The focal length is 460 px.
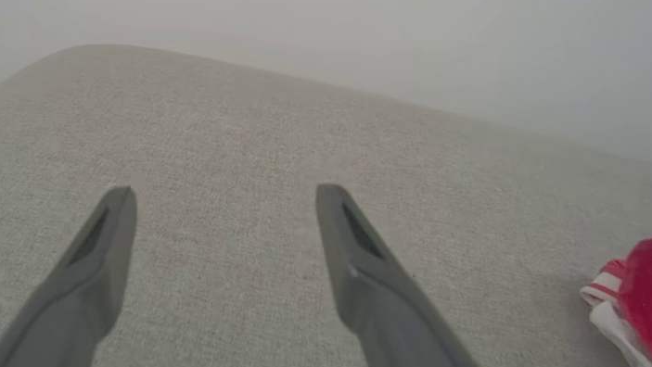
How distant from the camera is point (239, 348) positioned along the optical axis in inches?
9.14

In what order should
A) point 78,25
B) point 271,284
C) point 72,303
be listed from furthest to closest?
point 78,25, point 271,284, point 72,303

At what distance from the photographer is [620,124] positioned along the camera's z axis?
0.762m

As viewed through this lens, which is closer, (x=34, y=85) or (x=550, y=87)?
(x=34, y=85)

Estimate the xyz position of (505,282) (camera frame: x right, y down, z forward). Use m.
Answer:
(0.107, 0.059, 0.312)

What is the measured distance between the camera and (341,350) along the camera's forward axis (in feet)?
0.816

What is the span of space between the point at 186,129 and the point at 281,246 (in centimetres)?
13.7

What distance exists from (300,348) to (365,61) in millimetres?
525

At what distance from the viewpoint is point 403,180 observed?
1.210 ft

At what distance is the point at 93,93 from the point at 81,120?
0.055 m

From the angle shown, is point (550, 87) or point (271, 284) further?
point (550, 87)

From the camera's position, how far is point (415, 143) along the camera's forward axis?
42.0 cm

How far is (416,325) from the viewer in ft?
0.244

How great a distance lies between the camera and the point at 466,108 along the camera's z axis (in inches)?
29.06

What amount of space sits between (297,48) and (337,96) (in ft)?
0.797

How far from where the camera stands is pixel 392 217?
329 millimetres

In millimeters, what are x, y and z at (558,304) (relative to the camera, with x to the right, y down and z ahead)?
(135, 70, 309)

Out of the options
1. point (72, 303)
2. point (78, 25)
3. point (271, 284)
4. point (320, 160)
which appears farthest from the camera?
point (78, 25)

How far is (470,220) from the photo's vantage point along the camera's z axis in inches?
13.76

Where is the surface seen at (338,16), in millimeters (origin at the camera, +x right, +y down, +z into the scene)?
(19, -240, 646)

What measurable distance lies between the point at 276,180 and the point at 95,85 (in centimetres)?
20.9

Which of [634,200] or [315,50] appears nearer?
[634,200]

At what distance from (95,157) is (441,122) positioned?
0.320m
